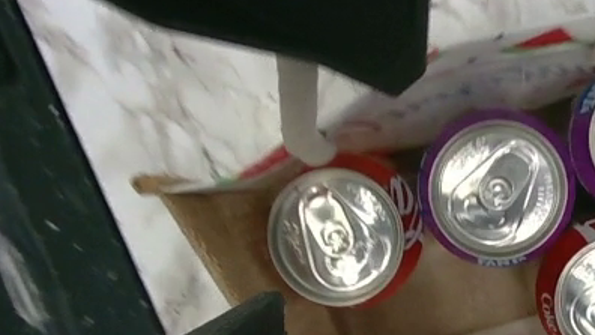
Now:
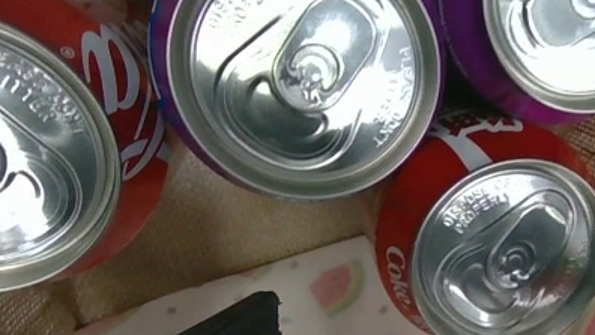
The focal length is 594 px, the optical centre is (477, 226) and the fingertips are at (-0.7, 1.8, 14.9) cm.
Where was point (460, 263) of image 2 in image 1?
[586, 302]
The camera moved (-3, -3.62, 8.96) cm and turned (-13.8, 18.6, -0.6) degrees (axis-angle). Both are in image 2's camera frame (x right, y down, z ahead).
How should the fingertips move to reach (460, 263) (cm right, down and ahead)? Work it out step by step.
In image 1: (586, 302)
Lens distortion: small
Without the rotation = (586, 302) rotated by (13.8, -18.6, 0.6) degrees = (390, 157)
Disparity in y = 157 - 263 = -106 px
Pixels from centre = 157 - 226 = -69 px
Depth = (focal length · move down - pixels from centre · move ahead) / disparity = (594 · (-3.62) - (-69) · 8.96) / (-106) = (-2150.28 - (-618.24)) / (-106) = -1532.04 / (-106) = 14.5 cm
Right of the camera = (x - centre x) · depth / focal length = (460 - 477) · 14.5 / 594 = -0.4 cm
Down from the camera = (y - centre y) · depth / focal length = (263 - 226) · 14.5 / 594 = 0.9 cm
Offset = (right, down, depth) - fingertips = (-0.4, 0.9, 14.5) - (-0.7, 1.8, 14.9) = (0.3, -0.9, -0.4) cm
Between the fingers? yes
